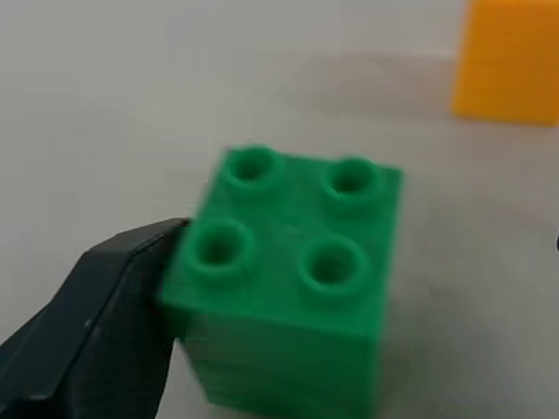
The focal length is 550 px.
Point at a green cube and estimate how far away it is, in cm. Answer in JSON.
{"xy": [292, 281], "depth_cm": 7.9}
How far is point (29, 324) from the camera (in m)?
0.064
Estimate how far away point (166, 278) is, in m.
0.081
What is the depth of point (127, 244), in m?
0.077
